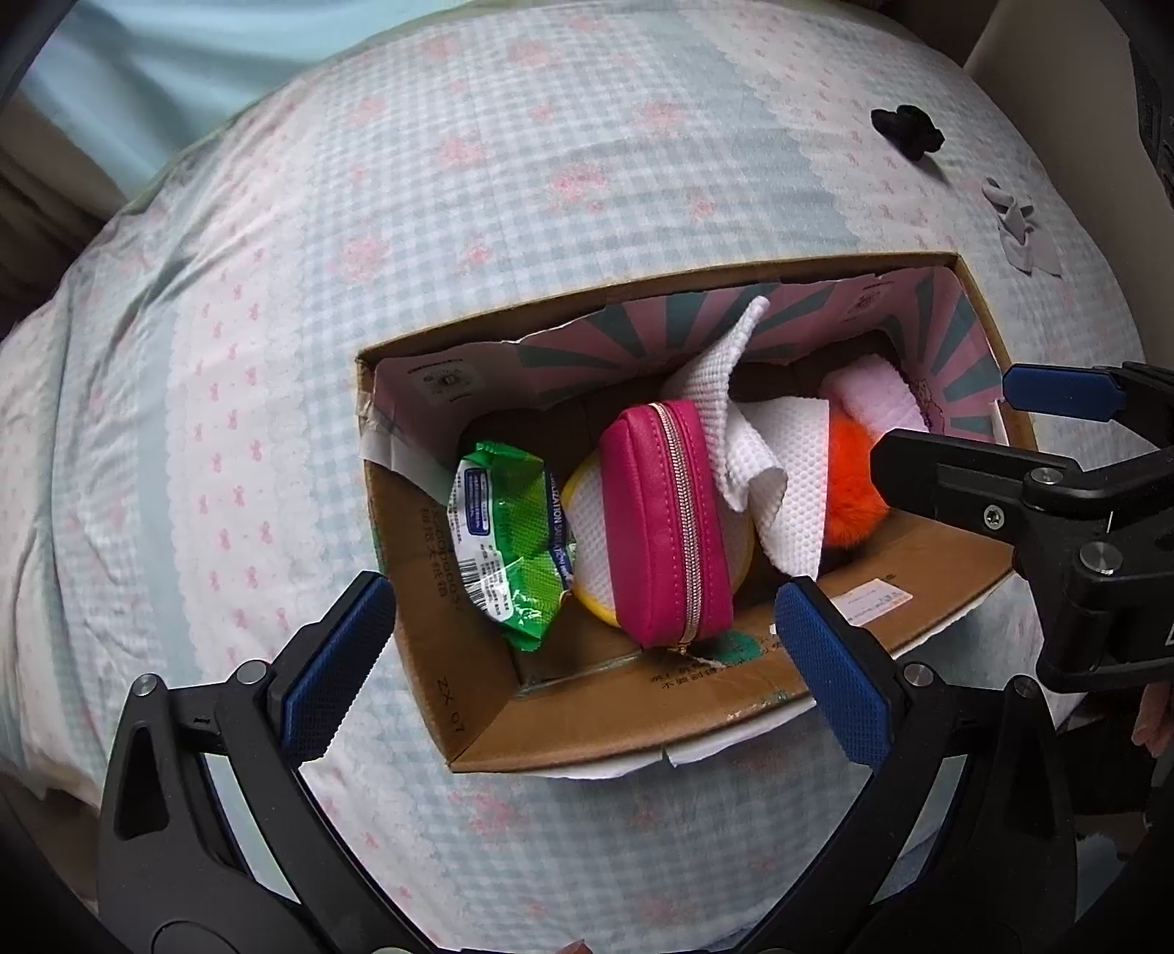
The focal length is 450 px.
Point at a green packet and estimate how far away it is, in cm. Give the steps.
Pixel: (511, 534)
Opposite edges: (457, 558), (569, 530)
Apparent size = sqrt((569 - 457)^2 + (558 - 530)^2) = 115 px
Real size: about 5.3 cm
Depth = focal length * real size / apparent size = 450 * 5.3 / 115 = 20.7 cm
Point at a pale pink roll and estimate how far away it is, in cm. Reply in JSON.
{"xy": [874, 395], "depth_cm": 21.7}
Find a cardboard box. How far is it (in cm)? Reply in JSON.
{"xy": [585, 697], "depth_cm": 18.3}
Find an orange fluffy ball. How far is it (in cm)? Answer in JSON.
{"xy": [858, 508], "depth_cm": 19.3}
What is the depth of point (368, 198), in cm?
29.4
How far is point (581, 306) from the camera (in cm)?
17.3
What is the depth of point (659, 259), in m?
0.274
